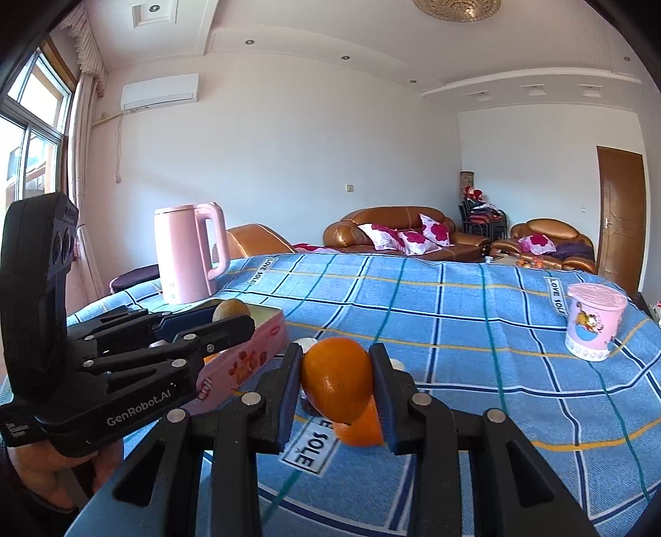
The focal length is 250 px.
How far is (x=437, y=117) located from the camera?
332.7 centimetres

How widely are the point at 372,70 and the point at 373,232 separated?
2.34 metres

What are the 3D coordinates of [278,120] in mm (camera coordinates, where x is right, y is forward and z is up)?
(-583, 2240, 1735)

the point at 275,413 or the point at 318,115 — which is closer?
the point at 275,413

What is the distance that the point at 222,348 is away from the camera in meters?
0.14

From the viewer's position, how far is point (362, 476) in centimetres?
14.4

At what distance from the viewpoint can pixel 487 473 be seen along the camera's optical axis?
0.04m

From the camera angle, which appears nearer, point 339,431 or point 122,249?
point 339,431

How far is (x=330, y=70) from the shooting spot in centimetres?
231.8

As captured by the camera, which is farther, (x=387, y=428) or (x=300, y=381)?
(x=300, y=381)

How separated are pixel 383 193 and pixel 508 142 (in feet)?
8.24

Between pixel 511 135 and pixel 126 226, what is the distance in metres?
5.32

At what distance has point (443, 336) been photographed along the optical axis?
0.32 meters

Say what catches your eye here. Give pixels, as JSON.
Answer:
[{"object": "air conditioner", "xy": [159, 92]}, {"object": "curtained window", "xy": [33, 124]}]

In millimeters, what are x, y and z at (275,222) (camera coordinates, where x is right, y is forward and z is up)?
(-602, 2521, 636)

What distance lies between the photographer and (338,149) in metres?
2.67

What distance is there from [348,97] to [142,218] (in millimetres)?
2718

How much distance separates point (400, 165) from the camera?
315.6cm
